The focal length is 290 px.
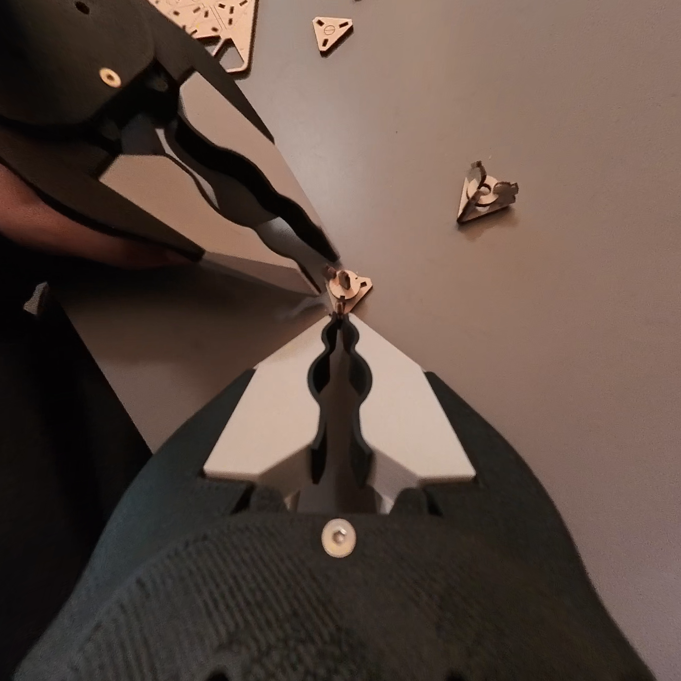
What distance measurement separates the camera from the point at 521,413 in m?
0.149

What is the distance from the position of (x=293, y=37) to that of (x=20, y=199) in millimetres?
208

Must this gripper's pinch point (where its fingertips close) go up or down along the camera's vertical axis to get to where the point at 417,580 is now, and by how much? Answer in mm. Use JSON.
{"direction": "down", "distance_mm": 52}

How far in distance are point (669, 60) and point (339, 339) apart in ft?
0.805

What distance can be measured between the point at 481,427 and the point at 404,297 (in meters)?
0.105

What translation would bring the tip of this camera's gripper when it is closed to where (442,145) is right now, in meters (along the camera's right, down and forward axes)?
(0.063, -0.107, 0.025)

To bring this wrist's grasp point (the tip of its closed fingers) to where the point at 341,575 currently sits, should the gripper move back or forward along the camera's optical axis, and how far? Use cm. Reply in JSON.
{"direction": "back", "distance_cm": 10.7}

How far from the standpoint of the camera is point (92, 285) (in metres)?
0.202

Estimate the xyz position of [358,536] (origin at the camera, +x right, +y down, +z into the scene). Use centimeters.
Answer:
(0.3, 3.5, 5.1)

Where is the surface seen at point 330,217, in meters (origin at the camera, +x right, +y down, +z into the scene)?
(-0.007, -0.079, 0.183)

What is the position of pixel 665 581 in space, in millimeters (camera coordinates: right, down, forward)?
(148, 109, 130)

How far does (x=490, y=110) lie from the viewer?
176 millimetres

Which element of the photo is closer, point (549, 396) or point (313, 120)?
point (549, 396)

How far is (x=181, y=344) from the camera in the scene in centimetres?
18.5

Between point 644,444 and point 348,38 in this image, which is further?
point 348,38

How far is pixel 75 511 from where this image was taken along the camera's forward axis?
164 mm

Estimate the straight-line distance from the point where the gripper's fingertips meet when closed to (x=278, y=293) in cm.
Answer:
5.0

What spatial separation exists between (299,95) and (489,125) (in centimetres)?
12.8

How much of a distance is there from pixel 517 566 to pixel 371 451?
0.107ft

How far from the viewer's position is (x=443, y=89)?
183 mm

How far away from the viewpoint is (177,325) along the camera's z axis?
0.188 metres

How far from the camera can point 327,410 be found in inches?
6.48

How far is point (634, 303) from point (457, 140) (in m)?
0.134

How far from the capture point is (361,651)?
39mm

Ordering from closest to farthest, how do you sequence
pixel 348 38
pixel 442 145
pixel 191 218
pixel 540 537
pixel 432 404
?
pixel 540 537, pixel 432 404, pixel 191 218, pixel 442 145, pixel 348 38

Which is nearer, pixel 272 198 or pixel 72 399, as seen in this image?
pixel 272 198

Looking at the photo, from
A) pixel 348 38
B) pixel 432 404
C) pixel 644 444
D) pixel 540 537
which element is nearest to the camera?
pixel 540 537
